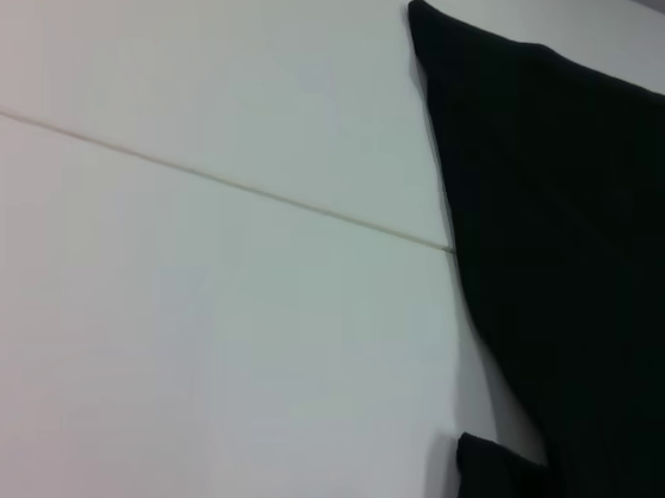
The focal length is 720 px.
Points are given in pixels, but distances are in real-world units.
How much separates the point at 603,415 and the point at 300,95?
0.232m

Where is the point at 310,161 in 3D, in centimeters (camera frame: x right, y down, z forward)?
(-1.1, -4.5, 37.0)

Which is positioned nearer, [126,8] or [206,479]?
[206,479]

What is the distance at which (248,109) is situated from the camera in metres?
0.384

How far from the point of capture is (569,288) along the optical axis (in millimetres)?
361

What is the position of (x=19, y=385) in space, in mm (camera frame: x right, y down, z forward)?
(-95, 42, 222)

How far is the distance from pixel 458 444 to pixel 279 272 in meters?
0.098

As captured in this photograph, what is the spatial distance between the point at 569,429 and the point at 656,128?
1.131 feet

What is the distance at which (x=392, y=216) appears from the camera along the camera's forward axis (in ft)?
1.186

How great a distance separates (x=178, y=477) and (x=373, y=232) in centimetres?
16.2

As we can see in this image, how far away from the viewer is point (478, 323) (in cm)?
32.3

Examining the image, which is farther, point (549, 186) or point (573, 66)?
point (573, 66)

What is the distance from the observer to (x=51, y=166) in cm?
29.7

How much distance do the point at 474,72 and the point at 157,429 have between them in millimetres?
372

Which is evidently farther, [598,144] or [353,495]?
[598,144]

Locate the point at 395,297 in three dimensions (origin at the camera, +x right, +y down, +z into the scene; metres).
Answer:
(0.027, 0.021, 0.317)

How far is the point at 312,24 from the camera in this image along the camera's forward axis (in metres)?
0.491

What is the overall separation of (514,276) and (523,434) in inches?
3.63

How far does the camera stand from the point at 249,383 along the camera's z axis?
0.255 m

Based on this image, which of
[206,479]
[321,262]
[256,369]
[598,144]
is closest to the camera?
[206,479]

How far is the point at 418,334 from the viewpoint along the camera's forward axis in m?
0.306

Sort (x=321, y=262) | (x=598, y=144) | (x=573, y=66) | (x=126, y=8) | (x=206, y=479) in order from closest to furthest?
(x=206, y=479) < (x=321, y=262) < (x=126, y=8) < (x=598, y=144) < (x=573, y=66)

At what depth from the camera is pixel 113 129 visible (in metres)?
0.329
